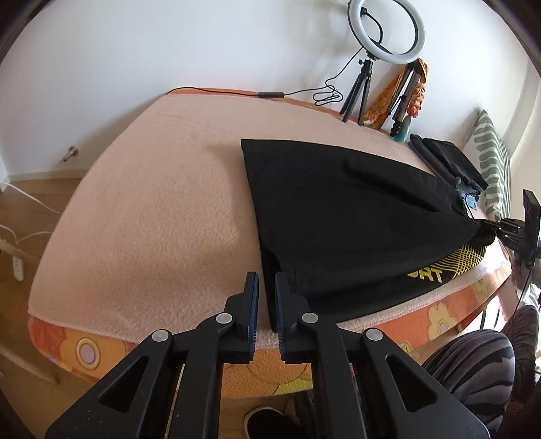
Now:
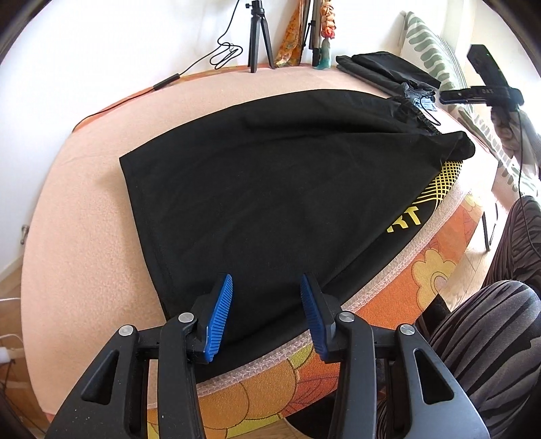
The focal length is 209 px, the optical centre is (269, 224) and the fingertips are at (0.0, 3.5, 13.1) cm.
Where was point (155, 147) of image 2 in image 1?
[275, 147]
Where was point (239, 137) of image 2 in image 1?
[337, 172]
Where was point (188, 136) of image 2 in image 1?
[303, 152]
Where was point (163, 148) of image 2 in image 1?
[282, 150]
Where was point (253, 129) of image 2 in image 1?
[348, 171]
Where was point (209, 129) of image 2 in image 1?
[320, 155]
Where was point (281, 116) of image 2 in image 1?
[372, 171]
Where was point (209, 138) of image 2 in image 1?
[317, 162]
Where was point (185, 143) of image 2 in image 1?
[299, 156]
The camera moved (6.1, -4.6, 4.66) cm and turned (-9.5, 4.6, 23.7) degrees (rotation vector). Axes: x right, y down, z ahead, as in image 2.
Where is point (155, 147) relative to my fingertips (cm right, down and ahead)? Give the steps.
Same point in image 1: (275, 147)
Lens distortion: too large to triangulate
Depth ≈ 18.6 cm
Right of the camera ≈ -12.1 cm
Down from the camera ≈ -8.2 cm
From the fingertips = (right, down, depth) - fingertips = (-12.1, -8.2, 18.6) - (0.0, 3.5, 13.1) = (-12.1, -11.7, 5.5) cm
Is that point where the fingertips would close? no
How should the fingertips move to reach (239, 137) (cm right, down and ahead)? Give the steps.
Same point in image 1: (337, 172)
Lens distortion: too large to triangulate
Depth ≈ 20.5 cm
Right of the camera ≈ -3.1 cm
Down from the camera ≈ -9.2 cm
From the fingertips = (right, down, depth) - fingertips = (-3.1, -9.2, 20.5) - (0.0, 3.5, 13.1) = (-3.1, -12.7, 7.4) cm
Is that point where the fingertips would close? no
